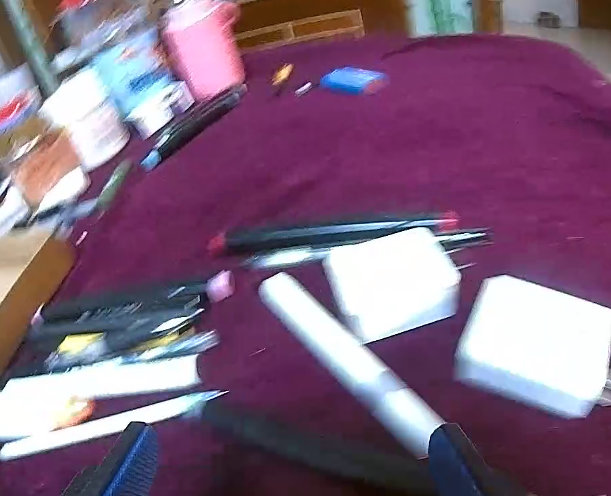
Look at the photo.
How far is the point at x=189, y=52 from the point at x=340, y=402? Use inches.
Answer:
approx. 19.8 inches
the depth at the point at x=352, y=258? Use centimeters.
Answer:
approx. 20.6 centimeters
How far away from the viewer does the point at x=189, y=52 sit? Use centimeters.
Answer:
approx. 50.6 centimeters
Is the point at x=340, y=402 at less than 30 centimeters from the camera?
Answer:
yes
